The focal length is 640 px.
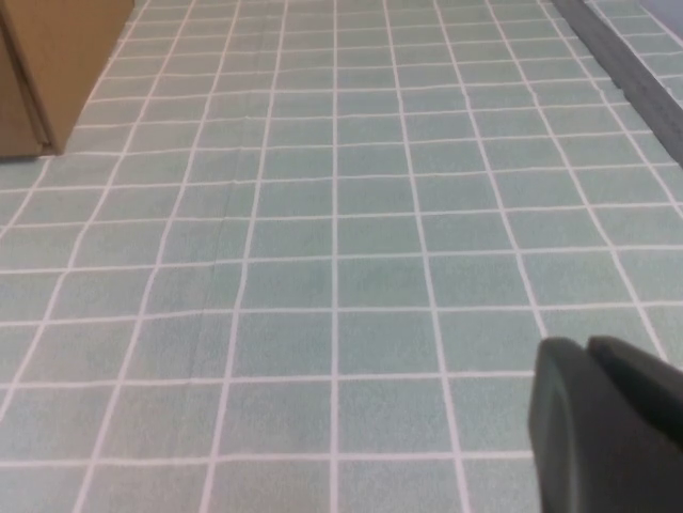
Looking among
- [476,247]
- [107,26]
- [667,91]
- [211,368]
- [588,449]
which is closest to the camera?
[588,449]

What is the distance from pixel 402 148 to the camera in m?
0.432

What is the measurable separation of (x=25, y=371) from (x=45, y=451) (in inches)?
1.94

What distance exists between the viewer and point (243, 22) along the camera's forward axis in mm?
617

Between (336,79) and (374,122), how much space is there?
0.076 metres

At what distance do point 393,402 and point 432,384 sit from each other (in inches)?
0.79

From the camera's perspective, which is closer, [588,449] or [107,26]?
[588,449]

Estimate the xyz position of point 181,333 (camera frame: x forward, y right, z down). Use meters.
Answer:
(0.311, -0.073, 0.034)

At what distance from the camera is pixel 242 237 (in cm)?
36.7

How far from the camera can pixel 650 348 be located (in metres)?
0.292

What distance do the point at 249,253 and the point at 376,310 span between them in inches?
3.25

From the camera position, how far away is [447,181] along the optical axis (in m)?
0.400

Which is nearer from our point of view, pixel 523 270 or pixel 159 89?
pixel 523 270

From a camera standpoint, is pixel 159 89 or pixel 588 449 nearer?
pixel 588 449

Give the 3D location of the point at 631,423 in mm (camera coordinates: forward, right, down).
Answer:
(84, 39, 21)

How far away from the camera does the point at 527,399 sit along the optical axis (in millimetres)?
274

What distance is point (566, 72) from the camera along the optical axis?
50.8 centimetres

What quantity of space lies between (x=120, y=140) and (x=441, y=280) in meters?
0.259

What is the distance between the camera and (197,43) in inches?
23.03

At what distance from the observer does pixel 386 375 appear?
28.6 cm

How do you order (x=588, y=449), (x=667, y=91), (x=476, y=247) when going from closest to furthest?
(x=588, y=449)
(x=476, y=247)
(x=667, y=91)

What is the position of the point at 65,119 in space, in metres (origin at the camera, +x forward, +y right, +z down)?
(0.458, -0.188, -0.102)

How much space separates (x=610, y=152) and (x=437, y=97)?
0.131 metres
